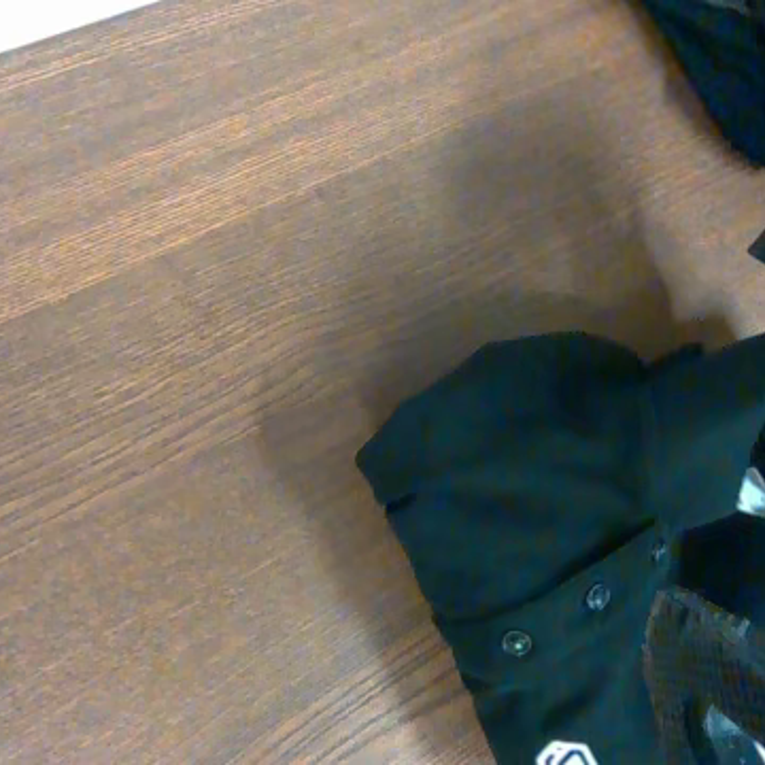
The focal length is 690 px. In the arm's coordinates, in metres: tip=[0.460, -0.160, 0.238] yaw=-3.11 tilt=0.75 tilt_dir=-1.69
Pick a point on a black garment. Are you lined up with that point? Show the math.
Black garment: at (553, 468)
Where the gripper would land if lowered vertically: (238, 598)
Error right in the image ≈ 0.122 m
Error up in the image ≈ 0.052 m
Image right, in the arm's axes = (cos(yaw), sin(yaw)) = (cos(-3.11), sin(-3.11)) = (-1.000, -0.032)
Image up, in the arm's axes = (-sin(yaw), cos(yaw)) = (0.032, -1.000)
Move = error right × image right + error up × image up = 0.122 × (-1.000, -0.032) + 0.052 × (0.032, -1.000) = (-0.120, -0.056) m
Goal = tip + move = (0.460, -0.160) + (-0.120, -0.056) = (0.340, -0.216) m
Distance to move = √((-0.120)² + (-0.056)²) = 0.132 m
Lined up (within 0.02 m)? 0.132 ≥ 0.02, so no
